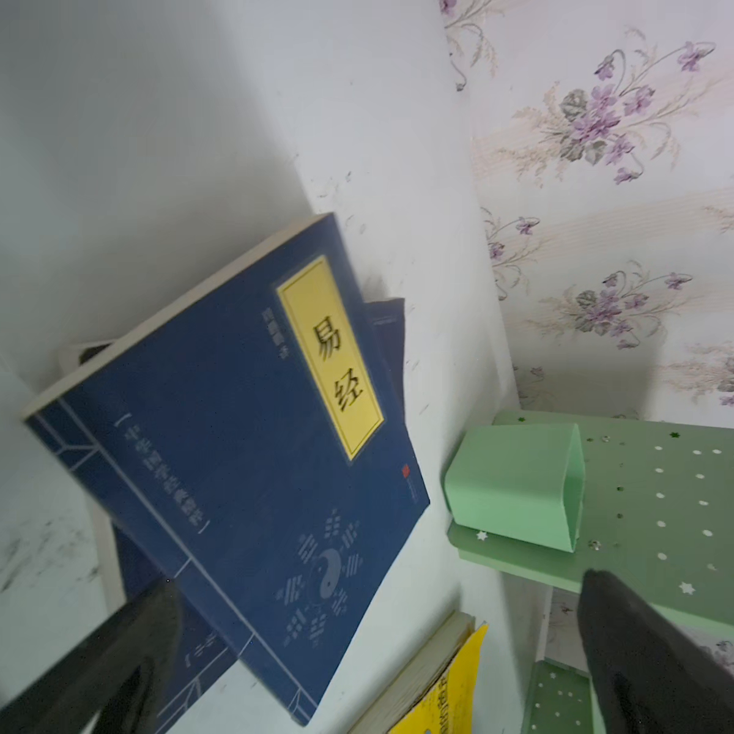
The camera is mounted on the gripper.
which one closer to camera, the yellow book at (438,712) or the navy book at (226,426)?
The navy book.

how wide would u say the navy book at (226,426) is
About 13.1 cm across.

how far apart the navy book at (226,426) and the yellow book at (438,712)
Somewhere around 31.0 cm.

